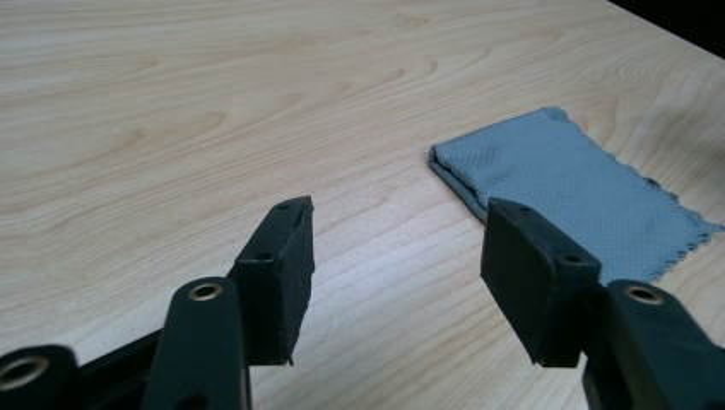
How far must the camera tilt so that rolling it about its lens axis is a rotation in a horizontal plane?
Approx. 41 deg.
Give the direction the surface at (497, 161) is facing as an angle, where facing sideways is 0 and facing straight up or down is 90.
Approx. 72 deg.
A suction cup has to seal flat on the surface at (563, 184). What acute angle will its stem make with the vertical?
Approx. 3 deg.
